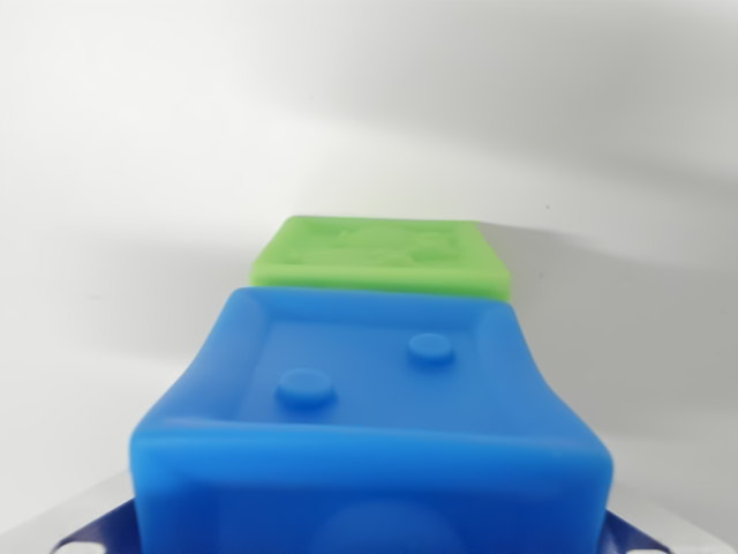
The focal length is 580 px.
<question>What is the distance between the camera and pixel column 560, row 287?
1: 13.7 inches
2: 9.7 inches
3: 19.5 inches
4: 6.8 inches</question>
<answer>4: 6.8 inches</answer>
<question>Give me the depth of pixel column 479, row 536.
1: 4.4 inches
2: 2.9 inches</question>
<answer>2: 2.9 inches</answer>
<question>what's the real distance pixel column 479, row 536 to pixel column 373, row 193
1: 4.3 inches
2: 2.7 inches</question>
<answer>1: 4.3 inches</answer>
<question>Find the distance between pixel column 364, row 407 and the camera.
1: 4.7 inches
2: 7.2 inches
3: 3.1 inches
4: 2.0 inches</question>
<answer>3: 3.1 inches</answer>
